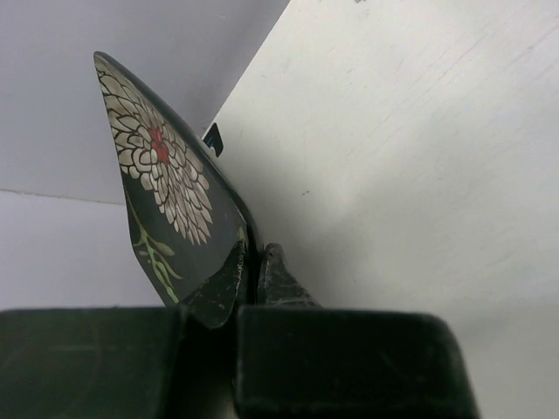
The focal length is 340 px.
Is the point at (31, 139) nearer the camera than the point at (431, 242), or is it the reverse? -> The point at (431, 242).
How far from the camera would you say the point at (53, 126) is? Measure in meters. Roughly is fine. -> 0.29 meters.
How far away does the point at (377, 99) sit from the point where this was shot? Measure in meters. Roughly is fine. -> 0.17 meters.
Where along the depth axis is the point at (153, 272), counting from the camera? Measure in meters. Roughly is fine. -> 0.23 meters.
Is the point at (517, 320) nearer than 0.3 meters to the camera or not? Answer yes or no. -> Yes.
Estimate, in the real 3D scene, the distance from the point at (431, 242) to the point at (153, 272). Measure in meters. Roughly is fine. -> 0.17 meters.
